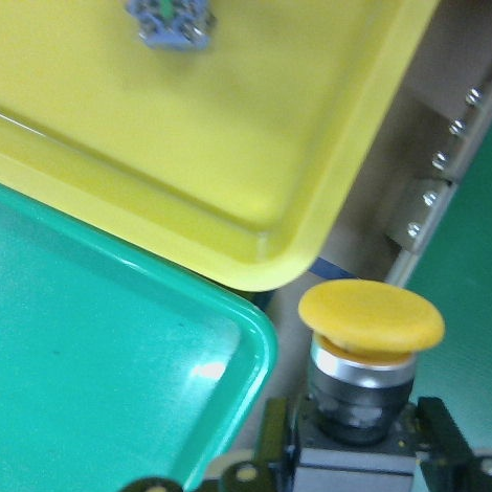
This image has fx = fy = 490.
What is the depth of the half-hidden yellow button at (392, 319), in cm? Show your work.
Actual span: about 4.0 cm
Edge pixels: (298, 311), (444, 324)
Apparent span = sqrt((444 - 298)^2 + (324 - 311)^2) = 147 px
Depth = focal length * actual span / apparent span = 490 * 4.0 / 147 = 13.3 cm
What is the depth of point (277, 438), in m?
0.13
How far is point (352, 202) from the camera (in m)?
0.27
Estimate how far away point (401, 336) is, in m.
0.12
